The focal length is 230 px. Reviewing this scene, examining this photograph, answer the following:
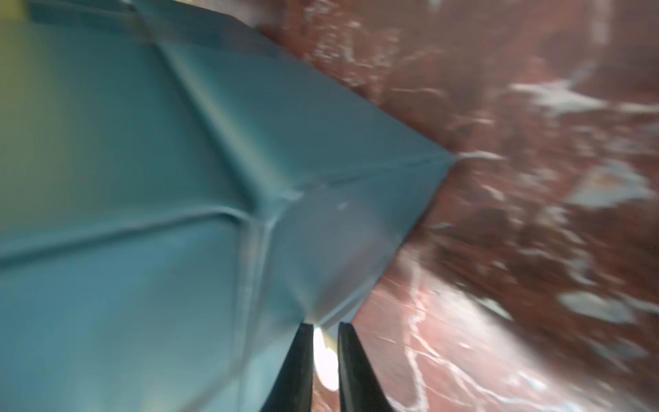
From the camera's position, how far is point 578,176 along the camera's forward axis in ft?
0.21

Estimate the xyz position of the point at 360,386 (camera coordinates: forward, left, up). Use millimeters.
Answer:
(63, -10, -47)

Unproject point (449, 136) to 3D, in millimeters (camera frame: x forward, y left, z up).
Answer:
(87, -47, 23)

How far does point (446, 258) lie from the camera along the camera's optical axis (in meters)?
0.10

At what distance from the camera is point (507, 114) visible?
0.237ft

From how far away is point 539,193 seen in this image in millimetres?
70

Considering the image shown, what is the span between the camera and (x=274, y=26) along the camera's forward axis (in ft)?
0.53

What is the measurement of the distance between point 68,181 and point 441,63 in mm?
106

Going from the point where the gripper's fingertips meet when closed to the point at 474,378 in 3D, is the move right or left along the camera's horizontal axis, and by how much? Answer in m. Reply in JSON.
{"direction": "right", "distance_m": 0.063}

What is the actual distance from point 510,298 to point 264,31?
20.6 centimetres

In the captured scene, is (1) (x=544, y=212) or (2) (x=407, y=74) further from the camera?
(2) (x=407, y=74)

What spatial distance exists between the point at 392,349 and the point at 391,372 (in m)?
0.02

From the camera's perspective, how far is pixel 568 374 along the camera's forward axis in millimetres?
73

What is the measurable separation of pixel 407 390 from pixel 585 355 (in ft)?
0.28

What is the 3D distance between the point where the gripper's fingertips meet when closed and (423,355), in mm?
57

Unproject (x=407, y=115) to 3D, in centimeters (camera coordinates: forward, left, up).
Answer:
(9.8, -3.5, 3.5)

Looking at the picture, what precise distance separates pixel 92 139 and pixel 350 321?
0.489ft

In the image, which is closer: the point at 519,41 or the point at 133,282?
the point at 133,282

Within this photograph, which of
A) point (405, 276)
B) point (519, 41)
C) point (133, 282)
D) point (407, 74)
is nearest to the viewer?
point (133, 282)

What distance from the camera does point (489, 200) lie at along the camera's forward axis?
0.08m

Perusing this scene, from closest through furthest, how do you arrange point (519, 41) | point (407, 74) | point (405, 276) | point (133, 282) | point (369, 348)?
point (133, 282) → point (519, 41) → point (407, 74) → point (405, 276) → point (369, 348)

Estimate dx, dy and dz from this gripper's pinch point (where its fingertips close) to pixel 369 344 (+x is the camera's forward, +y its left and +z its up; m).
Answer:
(0.051, -0.028, -0.033)

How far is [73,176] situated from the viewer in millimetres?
39

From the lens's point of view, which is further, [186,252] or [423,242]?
[423,242]

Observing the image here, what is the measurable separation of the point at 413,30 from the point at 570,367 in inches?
4.69

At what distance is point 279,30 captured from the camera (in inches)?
6.17

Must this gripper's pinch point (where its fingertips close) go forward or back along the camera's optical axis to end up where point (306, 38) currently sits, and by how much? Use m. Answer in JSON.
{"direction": "forward", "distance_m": 0.043}
